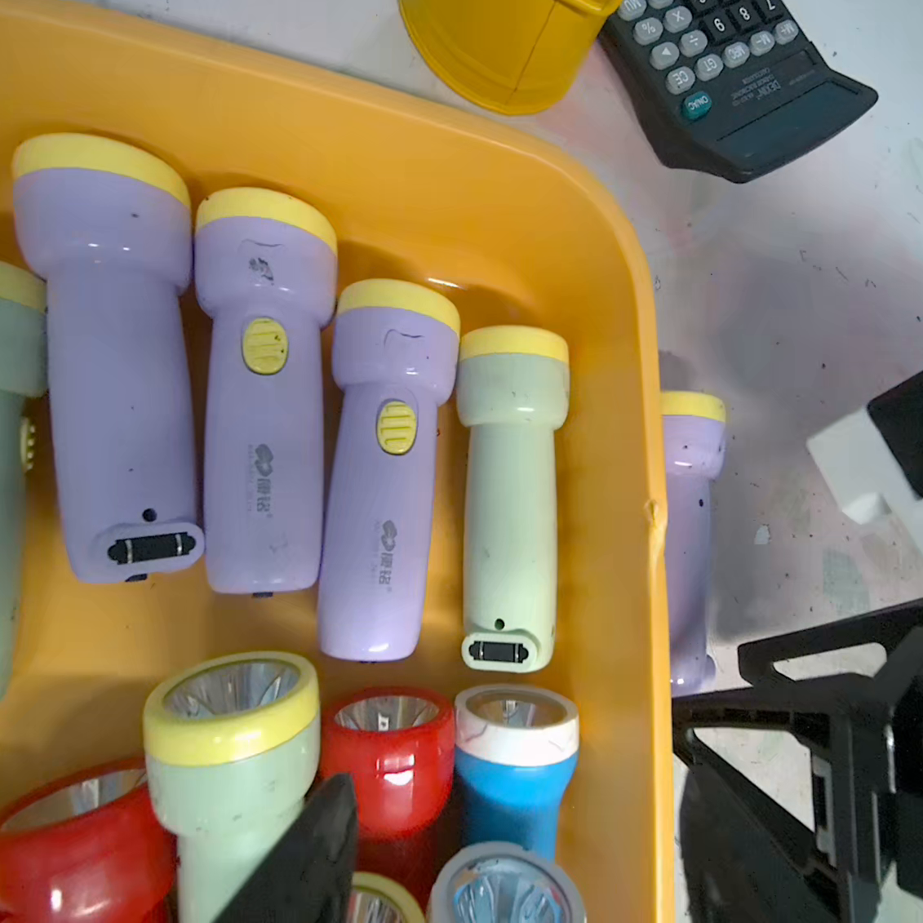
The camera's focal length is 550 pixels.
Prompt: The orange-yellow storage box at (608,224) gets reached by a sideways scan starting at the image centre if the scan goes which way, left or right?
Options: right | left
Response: right

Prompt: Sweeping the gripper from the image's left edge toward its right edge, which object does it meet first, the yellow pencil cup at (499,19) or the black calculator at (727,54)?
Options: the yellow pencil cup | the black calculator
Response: the yellow pencil cup

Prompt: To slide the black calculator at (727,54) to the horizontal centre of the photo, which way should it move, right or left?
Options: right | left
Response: left

